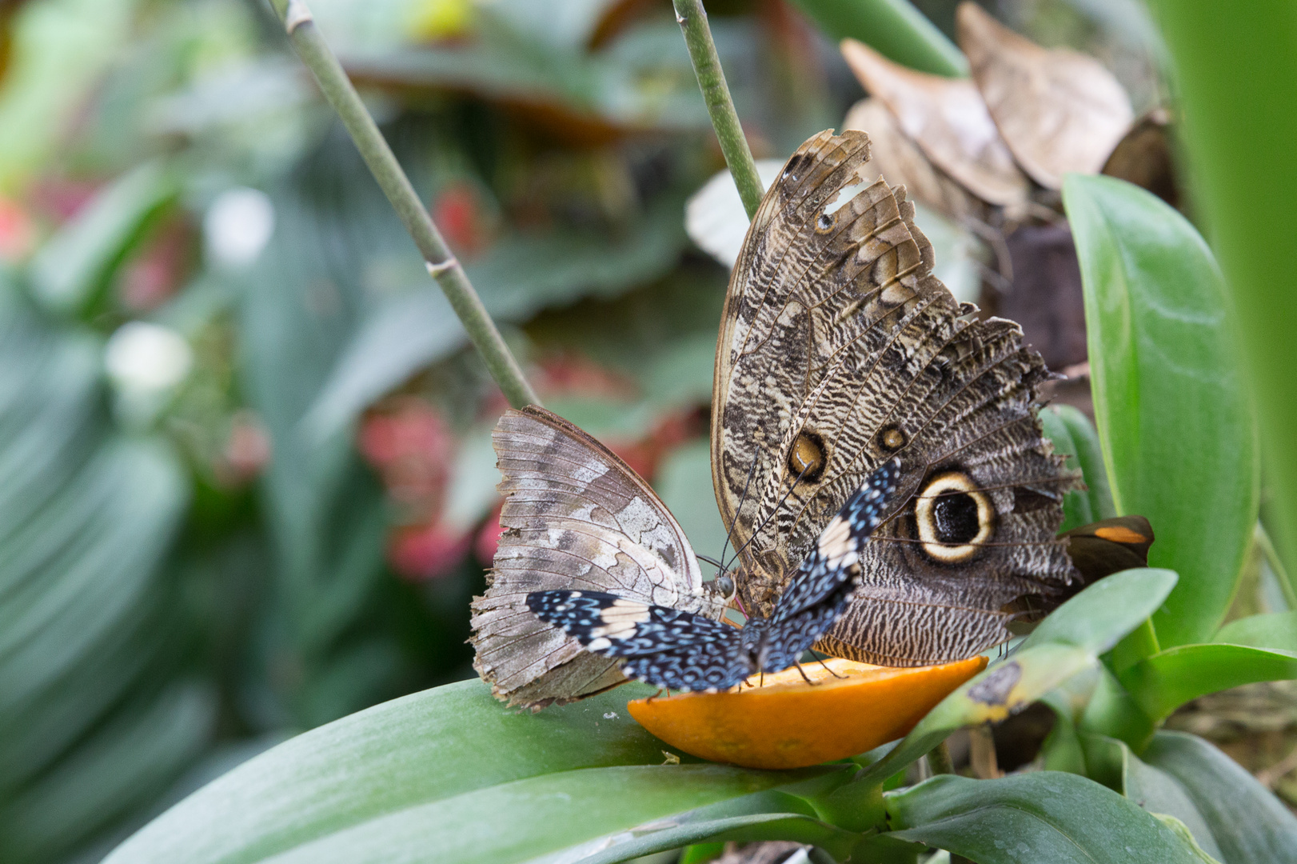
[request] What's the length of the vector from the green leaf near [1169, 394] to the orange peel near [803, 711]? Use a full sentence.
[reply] The direct distance between the green leaf near [1169, 394] and the orange peel near [803, 711] works out to 13cm.
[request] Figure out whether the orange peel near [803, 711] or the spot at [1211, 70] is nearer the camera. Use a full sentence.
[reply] For the spot at [1211, 70] versus the orange peel near [803, 711], closer to the camera is the spot at [1211, 70].
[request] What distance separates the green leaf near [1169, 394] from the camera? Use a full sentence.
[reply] The camera is separated from the green leaf near [1169, 394] by 30cm.
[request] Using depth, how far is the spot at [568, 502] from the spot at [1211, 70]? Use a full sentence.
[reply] From the spot at [568, 502] to the spot at [1211, 70] it is 18cm.
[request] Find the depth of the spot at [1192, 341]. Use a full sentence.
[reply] Looking through the camera, the spot at [1192, 341] is about 30cm away.
